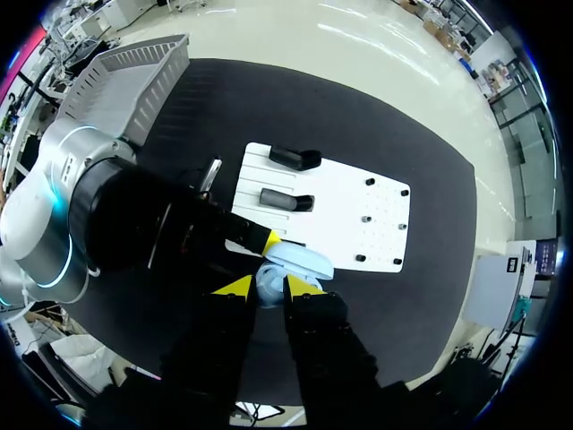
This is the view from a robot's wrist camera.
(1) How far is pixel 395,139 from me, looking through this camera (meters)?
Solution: roughly 0.303m
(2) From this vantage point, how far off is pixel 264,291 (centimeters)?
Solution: roughly 10.7cm
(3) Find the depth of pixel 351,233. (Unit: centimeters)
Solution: roughly 26.6cm
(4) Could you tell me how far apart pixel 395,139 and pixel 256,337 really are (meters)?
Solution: roughly 0.431m
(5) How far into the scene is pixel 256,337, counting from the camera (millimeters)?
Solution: roughly 239mm
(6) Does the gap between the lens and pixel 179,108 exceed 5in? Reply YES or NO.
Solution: YES
